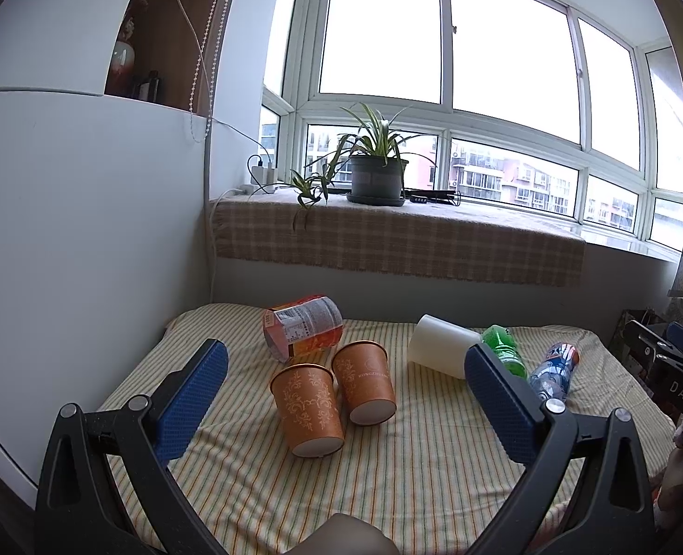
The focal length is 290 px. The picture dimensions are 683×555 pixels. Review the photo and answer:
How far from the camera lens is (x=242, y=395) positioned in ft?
1.058

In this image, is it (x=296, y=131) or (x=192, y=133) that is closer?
(x=192, y=133)

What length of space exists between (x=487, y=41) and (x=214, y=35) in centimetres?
135.9

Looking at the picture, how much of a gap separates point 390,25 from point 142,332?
1.563 m

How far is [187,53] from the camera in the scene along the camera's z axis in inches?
17.16

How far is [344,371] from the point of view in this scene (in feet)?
1.031

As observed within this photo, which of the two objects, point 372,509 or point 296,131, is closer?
point 372,509

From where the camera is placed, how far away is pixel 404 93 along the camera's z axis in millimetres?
1122

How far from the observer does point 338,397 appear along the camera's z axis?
0.325 metres

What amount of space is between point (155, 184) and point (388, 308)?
542 millimetres

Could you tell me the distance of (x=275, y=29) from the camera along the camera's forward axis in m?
0.850

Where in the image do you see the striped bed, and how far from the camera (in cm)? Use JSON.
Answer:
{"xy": [435, 461], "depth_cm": 24.3}

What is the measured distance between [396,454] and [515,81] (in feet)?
5.453

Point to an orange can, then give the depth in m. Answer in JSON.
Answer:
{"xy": [303, 325], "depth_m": 0.380}

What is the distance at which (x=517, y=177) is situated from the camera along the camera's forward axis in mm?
1210

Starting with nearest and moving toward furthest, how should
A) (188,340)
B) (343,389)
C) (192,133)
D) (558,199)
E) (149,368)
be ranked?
(343,389) < (149,368) < (188,340) < (192,133) < (558,199)

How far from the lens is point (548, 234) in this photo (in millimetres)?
542

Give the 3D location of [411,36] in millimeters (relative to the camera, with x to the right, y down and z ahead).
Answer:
(340, -1163, 1000)

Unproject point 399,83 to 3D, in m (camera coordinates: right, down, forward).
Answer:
(0.271, -0.906, 1.106)
